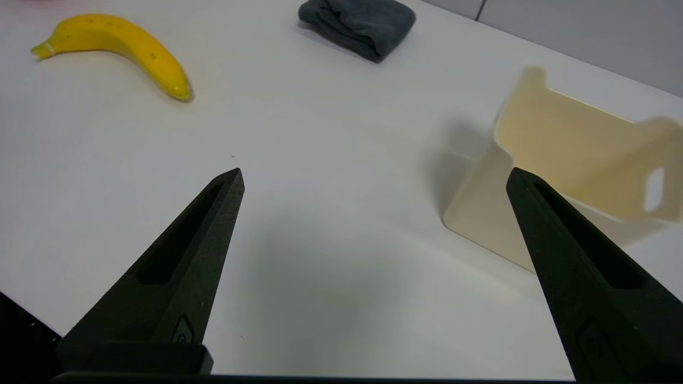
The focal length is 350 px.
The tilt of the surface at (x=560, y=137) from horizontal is 88°.
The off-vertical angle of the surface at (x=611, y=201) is 7°.
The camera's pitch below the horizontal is 58°.
